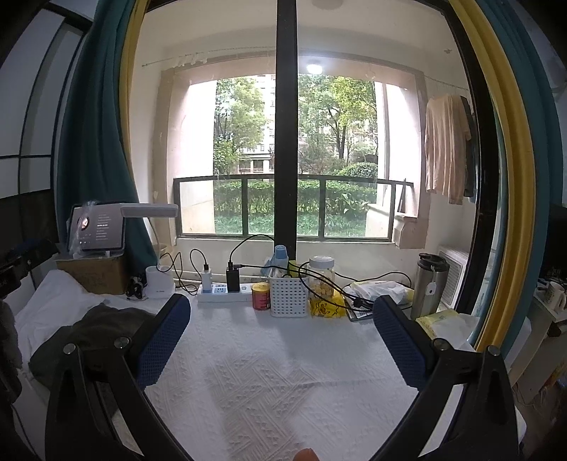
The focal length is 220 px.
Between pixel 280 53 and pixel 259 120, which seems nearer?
pixel 280 53

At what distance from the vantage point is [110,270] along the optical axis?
0.52 m

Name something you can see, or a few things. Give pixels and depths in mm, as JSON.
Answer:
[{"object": "white-covered bench", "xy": [284, 383], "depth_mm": 324}]

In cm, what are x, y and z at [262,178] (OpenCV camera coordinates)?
(-15.0, -44.1, 165.9)

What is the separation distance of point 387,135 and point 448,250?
1.25 meters

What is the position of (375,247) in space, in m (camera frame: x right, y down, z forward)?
(0.808, 0.105, 1.756)

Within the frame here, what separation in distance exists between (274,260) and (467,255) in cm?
195.1

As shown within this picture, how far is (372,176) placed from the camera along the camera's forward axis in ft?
5.33

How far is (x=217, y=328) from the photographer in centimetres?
48.3

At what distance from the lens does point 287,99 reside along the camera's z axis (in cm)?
55.7

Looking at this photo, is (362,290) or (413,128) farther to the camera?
(413,128)

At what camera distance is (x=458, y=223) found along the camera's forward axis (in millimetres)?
1548

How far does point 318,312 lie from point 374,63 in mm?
1870

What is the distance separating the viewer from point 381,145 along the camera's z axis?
5.038 ft

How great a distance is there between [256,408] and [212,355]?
16.0cm

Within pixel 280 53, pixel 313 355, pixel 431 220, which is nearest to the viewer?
pixel 313 355

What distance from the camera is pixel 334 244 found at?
176.9cm

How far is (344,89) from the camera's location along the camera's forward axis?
139.8 centimetres
